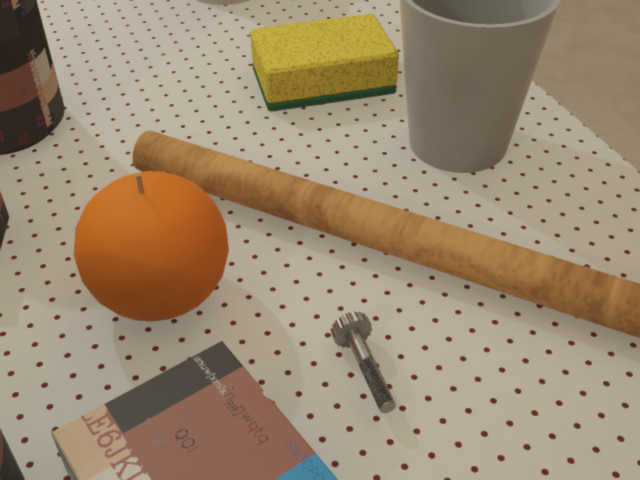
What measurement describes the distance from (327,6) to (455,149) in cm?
22.4

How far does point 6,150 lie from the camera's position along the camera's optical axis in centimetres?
49.2

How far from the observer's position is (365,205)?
16.73 inches

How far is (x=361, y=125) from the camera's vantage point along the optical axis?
0.52m

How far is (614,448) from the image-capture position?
1.140 ft

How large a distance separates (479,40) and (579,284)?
132 mm

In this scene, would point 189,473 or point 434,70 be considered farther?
point 434,70

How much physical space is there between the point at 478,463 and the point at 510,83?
0.21m

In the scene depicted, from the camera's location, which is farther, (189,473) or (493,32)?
(493,32)

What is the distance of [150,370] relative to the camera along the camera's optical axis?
1.243 ft

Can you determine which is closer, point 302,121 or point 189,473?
point 189,473

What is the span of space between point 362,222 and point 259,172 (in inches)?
2.62

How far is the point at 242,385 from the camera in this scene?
1.103 feet

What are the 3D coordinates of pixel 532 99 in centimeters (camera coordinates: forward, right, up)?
(54.2, 14.2, 9.4)

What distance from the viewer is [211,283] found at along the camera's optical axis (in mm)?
380

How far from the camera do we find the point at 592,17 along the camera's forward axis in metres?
1.96

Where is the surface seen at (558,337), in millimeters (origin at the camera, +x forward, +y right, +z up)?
(392, 115, -47)
